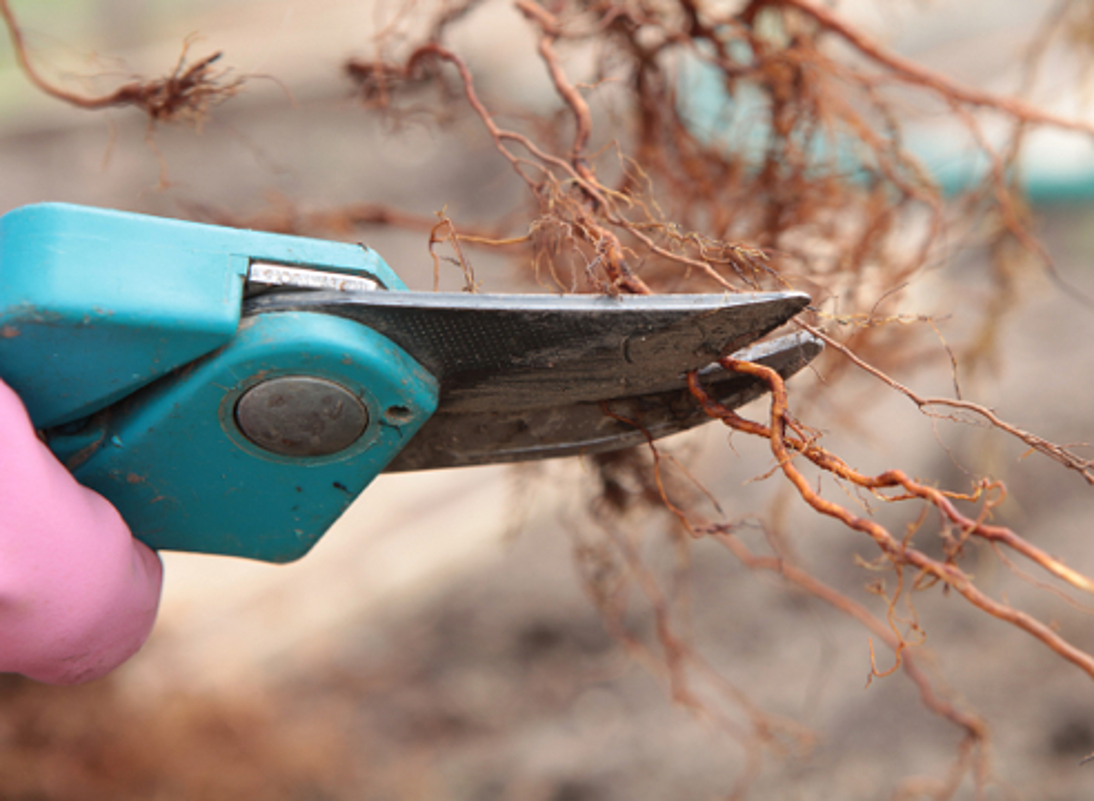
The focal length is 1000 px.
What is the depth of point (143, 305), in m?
0.102
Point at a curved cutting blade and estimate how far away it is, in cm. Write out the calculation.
Pixel: (565, 363)
Edge pixels: (245, 310), (819, 350)
Span in pixels = √((819 − 245)² + (350 − 310)²) = 575 px
True span ≈ 6.5 cm
Depth = focal length × true span / span in pixels = 1000 × 6.5 / 575 = 11.3 cm
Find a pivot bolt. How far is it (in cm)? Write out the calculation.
Pixel: (301, 417)
Edge pixels: (236, 412), (368, 421)
Span in pixels = √((368 − 236)² + (421 − 412)²) = 132 px
True span ≈ 1.5 cm
Depth = focal length × true span / span in pixels = 1000 × 1.5 / 132 = 11.4 cm
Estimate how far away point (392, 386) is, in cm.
11.0
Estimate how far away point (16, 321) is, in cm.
10.1
